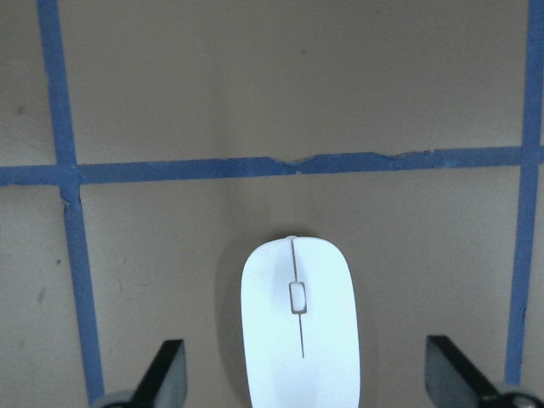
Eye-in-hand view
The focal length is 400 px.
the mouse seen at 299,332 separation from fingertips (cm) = 3.5
